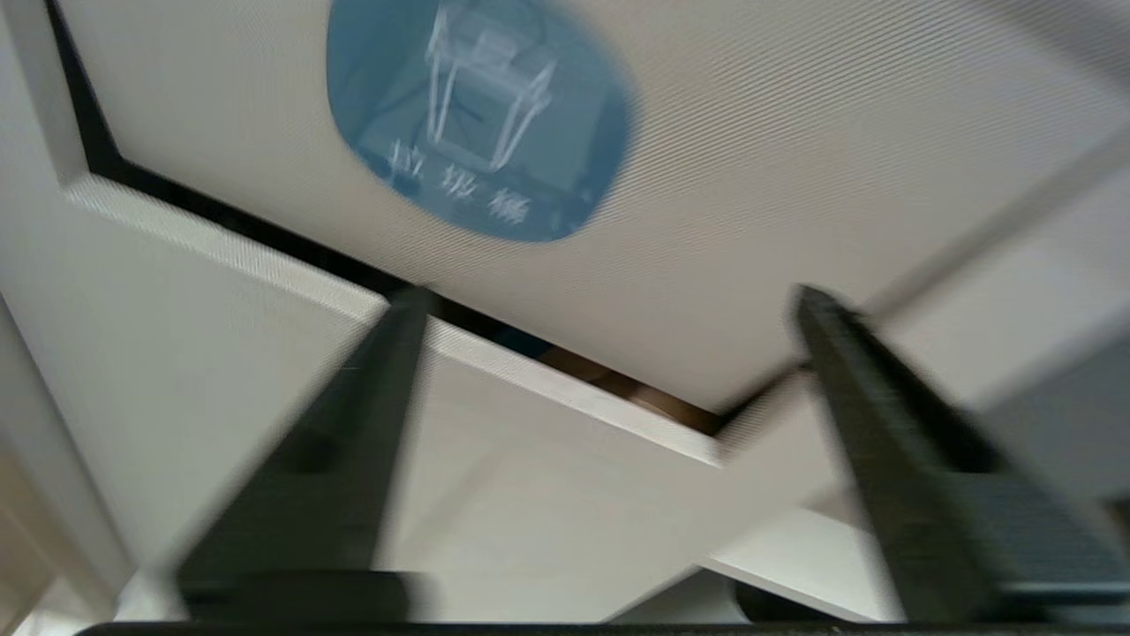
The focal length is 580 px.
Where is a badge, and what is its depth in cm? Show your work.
Position in the image: (482, 115)
Endpoints: (335, 121), (630, 121)
Apparent size = 630 - 335 = 295 px
True size ~ 9.4 cm
Depth = focal length * true size / apparent size = 580 * 9.4 / 295 = 18.5 cm
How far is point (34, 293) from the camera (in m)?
0.25
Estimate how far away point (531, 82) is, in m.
0.17
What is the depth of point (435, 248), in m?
0.22
